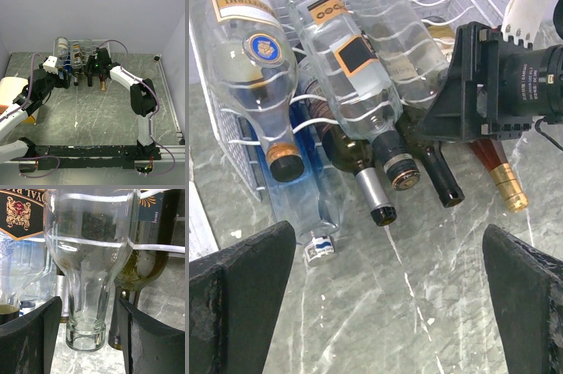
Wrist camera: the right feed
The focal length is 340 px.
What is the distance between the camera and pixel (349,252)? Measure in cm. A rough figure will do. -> ~42cm.
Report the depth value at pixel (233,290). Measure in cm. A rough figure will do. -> ~10cm.
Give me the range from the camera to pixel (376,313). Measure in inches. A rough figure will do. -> ~15in.
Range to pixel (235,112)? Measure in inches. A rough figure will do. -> ~15in.
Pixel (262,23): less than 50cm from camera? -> Yes.
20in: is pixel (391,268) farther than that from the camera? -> No.
